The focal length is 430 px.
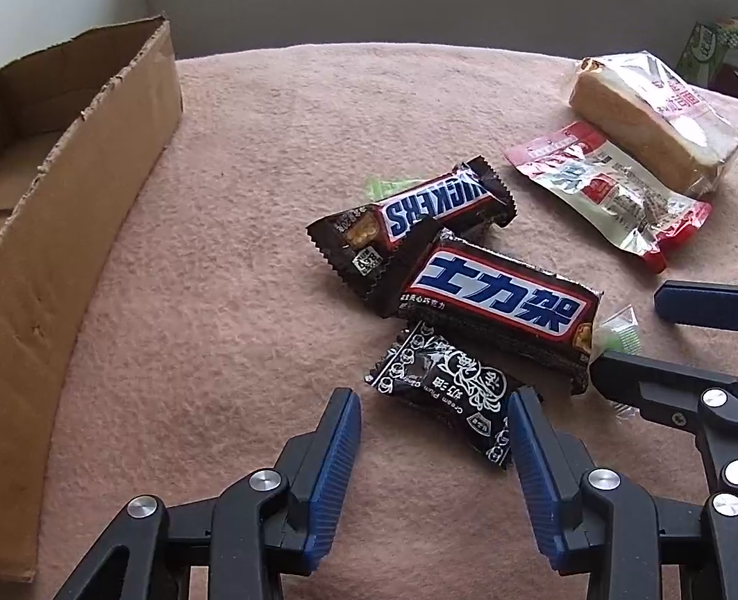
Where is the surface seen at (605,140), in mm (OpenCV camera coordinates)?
(140, -97, 217)

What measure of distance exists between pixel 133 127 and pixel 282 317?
117 mm

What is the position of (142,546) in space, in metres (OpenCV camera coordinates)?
(-0.043, 0.044, 0.060)

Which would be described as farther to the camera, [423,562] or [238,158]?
[238,158]

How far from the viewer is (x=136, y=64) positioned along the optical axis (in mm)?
149

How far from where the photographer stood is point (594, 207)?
0.178m

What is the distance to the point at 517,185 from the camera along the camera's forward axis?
0.648ft

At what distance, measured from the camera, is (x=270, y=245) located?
6.69 inches

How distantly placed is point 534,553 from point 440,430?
4.9 centimetres

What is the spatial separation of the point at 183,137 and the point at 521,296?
0.201 metres

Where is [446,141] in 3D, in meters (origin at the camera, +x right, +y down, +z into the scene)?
(0.039, -0.085, 0.214)

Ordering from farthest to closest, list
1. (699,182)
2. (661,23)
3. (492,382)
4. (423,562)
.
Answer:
(661,23), (699,182), (492,382), (423,562)

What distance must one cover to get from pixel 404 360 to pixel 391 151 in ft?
0.395

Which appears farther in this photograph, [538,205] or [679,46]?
[679,46]

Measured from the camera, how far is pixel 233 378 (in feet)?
0.446

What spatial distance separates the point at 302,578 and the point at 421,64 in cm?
29.8

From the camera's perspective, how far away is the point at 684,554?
0.055m

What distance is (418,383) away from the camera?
12.5 centimetres

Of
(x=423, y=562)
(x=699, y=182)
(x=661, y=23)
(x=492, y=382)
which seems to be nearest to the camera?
(x=423, y=562)

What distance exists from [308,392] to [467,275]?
64mm

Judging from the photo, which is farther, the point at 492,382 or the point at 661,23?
the point at 661,23

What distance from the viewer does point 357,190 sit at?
191mm

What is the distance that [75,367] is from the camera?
0.135 meters
